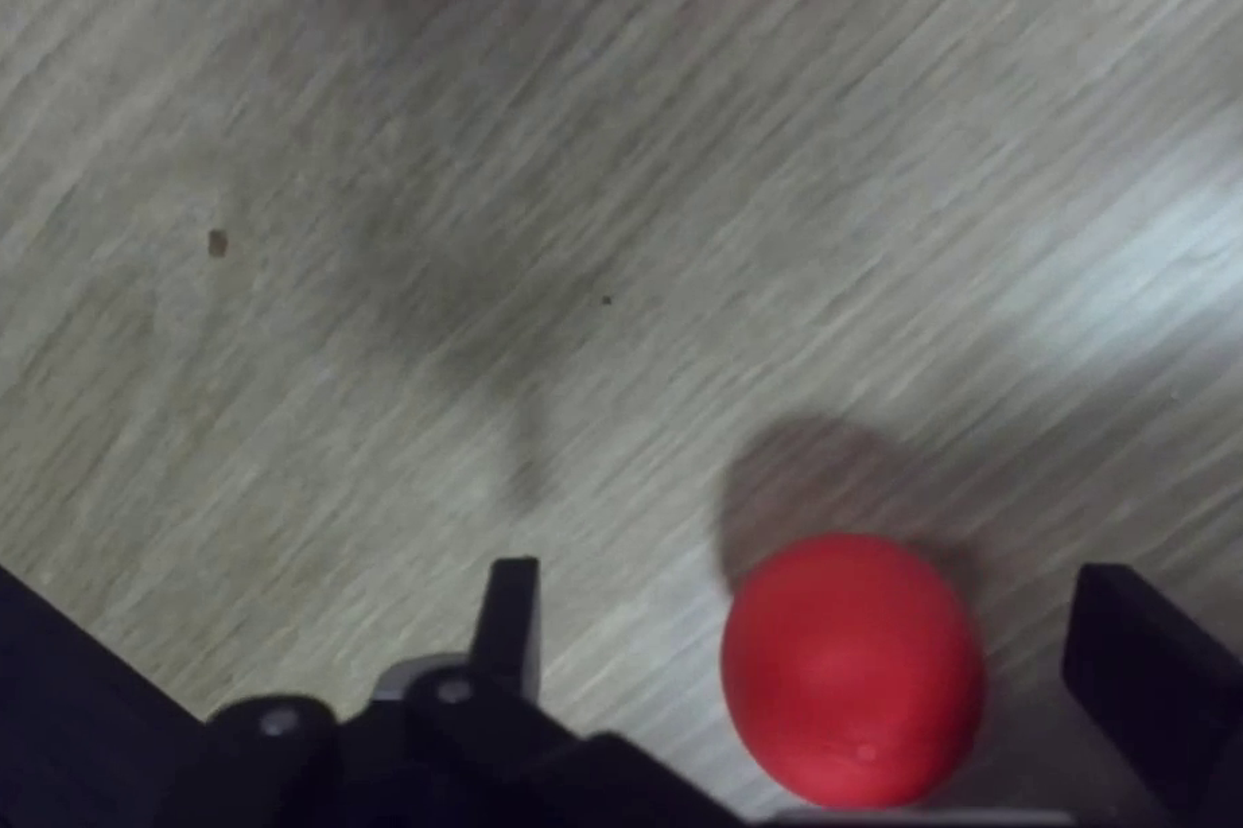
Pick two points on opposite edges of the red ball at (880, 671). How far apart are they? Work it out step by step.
Real size ≈ 3.8 cm
Opposite edges: (721, 671), (985, 671)
Apparent size = 985 - 721 = 264 px
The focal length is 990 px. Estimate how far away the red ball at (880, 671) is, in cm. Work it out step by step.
Distance = focal length · real size / apparent size = 990 · 3.8 / 264 = 14.2 cm
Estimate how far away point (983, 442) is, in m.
0.159
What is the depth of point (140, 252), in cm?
16.4
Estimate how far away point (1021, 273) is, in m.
0.149
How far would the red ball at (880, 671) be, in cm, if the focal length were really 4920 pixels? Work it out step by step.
Distance = focal length · real size / apparent size = 4920 · 3.8 / 264 = 70.8 cm
